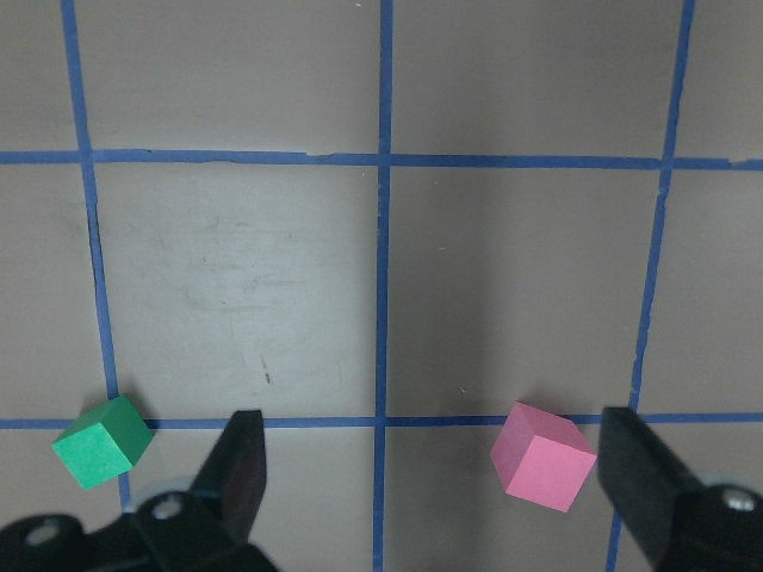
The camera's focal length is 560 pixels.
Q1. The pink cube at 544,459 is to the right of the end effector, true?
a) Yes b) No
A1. a

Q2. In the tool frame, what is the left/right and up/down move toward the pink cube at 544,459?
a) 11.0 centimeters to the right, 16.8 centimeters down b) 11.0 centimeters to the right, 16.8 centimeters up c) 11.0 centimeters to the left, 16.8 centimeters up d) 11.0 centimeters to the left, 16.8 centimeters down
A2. a

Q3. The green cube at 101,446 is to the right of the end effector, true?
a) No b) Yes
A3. a

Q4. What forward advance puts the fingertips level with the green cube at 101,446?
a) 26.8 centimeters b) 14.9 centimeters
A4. a

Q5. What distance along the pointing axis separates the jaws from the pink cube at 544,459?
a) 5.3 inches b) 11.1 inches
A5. b

